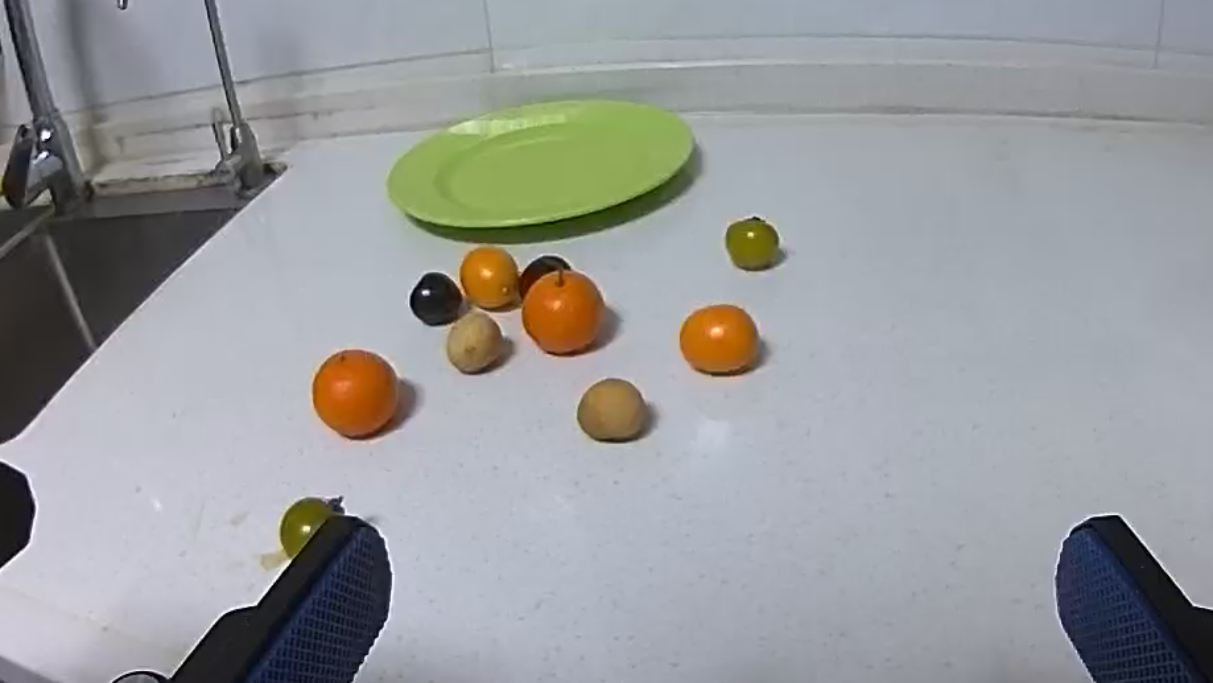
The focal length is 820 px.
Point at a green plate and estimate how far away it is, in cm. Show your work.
Location: (524, 165)
Edges: (389, 191), (691, 136)
Apparent size = √((691 - 389)² + (191 - 136)²) = 307 px
True size ≈ 21.9 cm
Depth = focal length · true size / apparent size = 820 · 21.9 / 307 = 58.5 cm
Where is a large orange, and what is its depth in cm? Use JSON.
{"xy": [355, 393], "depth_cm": 32.9}
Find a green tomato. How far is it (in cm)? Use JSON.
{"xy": [751, 243], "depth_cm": 44.2}
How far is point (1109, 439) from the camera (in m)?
0.318
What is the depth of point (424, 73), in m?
0.681
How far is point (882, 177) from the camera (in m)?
0.553
